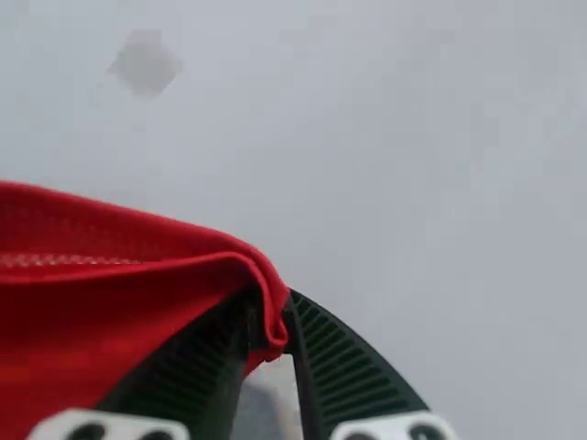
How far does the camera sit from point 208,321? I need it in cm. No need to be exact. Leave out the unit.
11

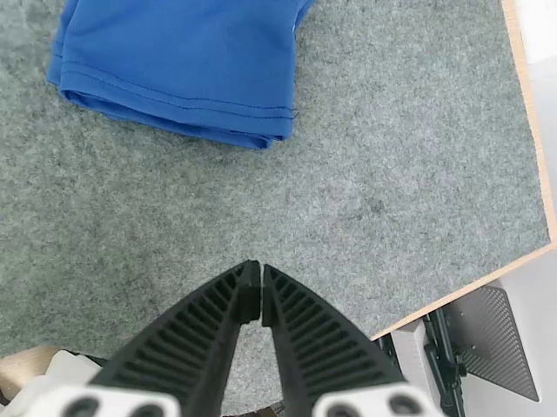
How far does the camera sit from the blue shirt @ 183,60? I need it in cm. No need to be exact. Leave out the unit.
24

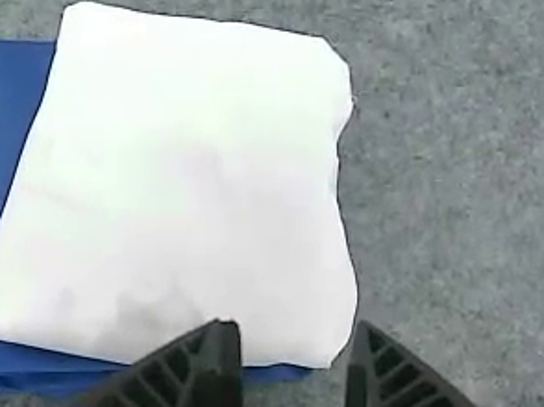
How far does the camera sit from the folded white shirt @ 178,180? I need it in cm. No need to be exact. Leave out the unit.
31

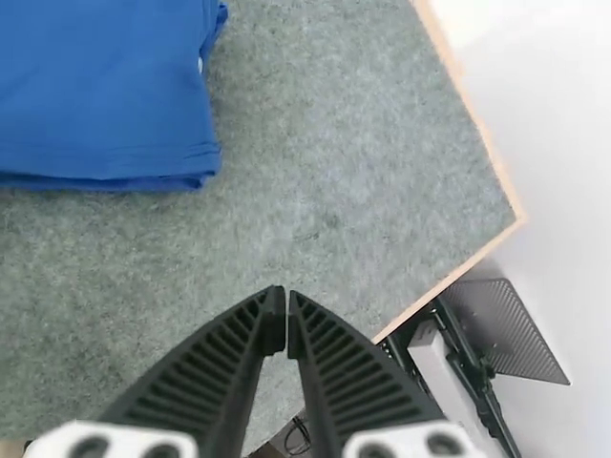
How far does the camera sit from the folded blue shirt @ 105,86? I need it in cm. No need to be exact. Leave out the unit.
27

